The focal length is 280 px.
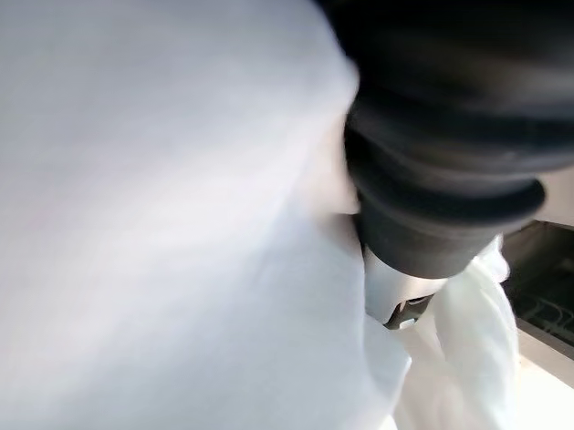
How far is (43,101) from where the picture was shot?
7.0cm

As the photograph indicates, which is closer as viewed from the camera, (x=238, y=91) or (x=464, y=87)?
(x=464, y=87)

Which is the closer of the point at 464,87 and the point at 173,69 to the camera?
the point at 464,87

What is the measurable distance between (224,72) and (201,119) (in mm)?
14

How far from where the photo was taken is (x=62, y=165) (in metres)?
0.07

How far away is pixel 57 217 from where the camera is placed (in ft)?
0.25

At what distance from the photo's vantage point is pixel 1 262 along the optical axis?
73mm

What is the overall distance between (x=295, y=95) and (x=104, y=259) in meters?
0.07

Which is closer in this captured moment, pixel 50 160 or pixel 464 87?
pixel 464 87

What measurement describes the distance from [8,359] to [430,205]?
0.391 feet

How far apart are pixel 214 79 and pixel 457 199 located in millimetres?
70

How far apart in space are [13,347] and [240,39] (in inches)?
4.10

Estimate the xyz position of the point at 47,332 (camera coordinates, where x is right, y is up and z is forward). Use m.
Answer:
(-0.068, -0.034, 0.080)

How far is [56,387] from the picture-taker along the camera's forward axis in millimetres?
83

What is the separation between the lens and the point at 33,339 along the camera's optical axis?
0.258 feet

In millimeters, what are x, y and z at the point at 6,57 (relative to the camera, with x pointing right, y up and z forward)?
(-62, 35, 65)

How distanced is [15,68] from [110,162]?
2.6 cm

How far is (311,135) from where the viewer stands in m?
0.07

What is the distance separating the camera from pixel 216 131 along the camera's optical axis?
8.3cm

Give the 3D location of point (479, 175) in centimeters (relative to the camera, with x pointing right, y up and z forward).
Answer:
(4.2, 0.9, 6.1)

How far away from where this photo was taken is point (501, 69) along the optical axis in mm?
57
